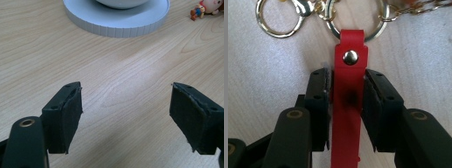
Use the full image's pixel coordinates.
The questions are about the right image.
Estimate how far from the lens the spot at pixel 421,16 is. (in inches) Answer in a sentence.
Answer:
The camera sees the spot at pixel 421,16 at a depth of 3.8 inches.
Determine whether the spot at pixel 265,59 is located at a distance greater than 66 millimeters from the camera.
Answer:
Yep.
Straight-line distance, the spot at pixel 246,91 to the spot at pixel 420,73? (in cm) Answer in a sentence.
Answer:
In the real scene, the spot at pixel 246,91 and the spot at pixel 420,73 are separated by 10.1 centimeters, point to point.
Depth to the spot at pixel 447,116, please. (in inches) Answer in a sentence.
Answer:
The spot at pixel 447,116 is at a depth of 4.8 inches.
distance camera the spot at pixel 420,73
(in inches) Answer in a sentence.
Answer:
Relative to the camera, the spot at pixel 420,73 sits at a depth of 4.3 inches.
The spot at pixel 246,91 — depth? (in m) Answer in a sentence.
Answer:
The spot at pixel 246,91 has a depth from the camera of 0.109 meters.
